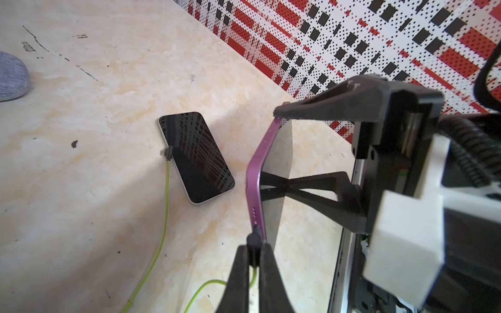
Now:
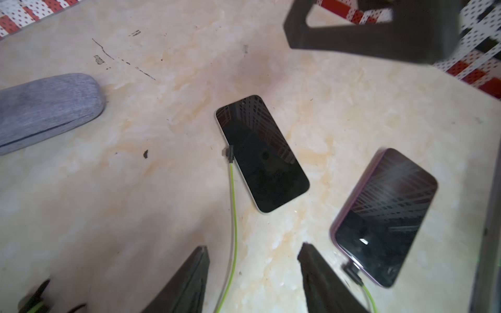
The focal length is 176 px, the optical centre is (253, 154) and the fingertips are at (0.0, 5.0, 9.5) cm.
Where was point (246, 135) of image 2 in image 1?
[183, 141]
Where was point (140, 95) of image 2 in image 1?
[77, 90]
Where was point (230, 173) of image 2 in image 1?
[166, 170]
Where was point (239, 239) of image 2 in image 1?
[168, 226]
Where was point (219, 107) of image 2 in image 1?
[162, 116]
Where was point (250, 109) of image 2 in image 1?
[190, 122]
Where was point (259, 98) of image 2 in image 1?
[200, 116]
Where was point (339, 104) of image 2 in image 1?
[261, 131]
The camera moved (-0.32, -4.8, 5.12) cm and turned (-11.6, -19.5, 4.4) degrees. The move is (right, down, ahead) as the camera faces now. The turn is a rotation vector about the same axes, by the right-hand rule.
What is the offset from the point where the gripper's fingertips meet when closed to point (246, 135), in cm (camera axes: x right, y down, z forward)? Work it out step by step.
Same point in image 1: (183, 141)
Lens distortion: small
Without the rotation = (183, 141) rotated by (11.6, 19.5, -4.4) degrees = (243, 109)
Shift in y = 109 - 135 = -26 px
Pixels from centre = 109 - 154 = -45 px
Depth = (focal length * move down - pixels from centre * move ahead) / shift = (176 * (-4.8) - (-45) * 5.12) / (-26) = (-844.8 - (-230.4)) / (-26) = -614.4 / (-26) = 23.6 cm
Right of the camera ~ -0.9 cm
Down from the camera ~ -2.4 cm
From the fingertips = (right, down, depth) - fingertips = (-0.9, -2.4, 23.6) - (0.0, 5.0, 9.5) = (-0.9, -7.4, 14.1) cm
Between the fingers? no
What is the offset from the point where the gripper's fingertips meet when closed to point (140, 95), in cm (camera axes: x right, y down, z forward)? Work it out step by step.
Same point in image 1: (77, 90)
Lens distortion: small
Without the rotation = (77, 90) rotated by (11.6, 19.5, -4.4) degrees = (156, 77)
Shift in y = 77 - 95 = -18 px
Pixels from centre = 77 - 154 = -77 px
Depth = (focal length * move down - pixels from centre * move ahead) / shift = (176 * (-4.8) - (-77) * 5.12) / (-18) = (-844.8 - (-394.24)) / (-18) = -450.56 / (-18) = 25.0 cm
Right of the camera ~ -16.0 cm
Down from the camera ~ -7.9 cm
From the fingertips = (right, down, depth) - fingertips = (-16.0, -7.9, 25.0) - (0.0, 5.0, 9.5) = (-16.0, -12.9, 15.5) cm
Between the fingers? no
